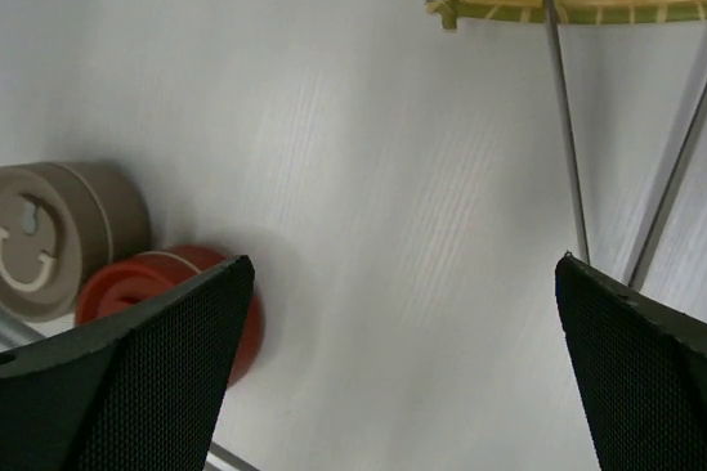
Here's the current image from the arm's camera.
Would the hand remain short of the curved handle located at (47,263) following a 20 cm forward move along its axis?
no
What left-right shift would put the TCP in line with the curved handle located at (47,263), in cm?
left by 25.2 cm
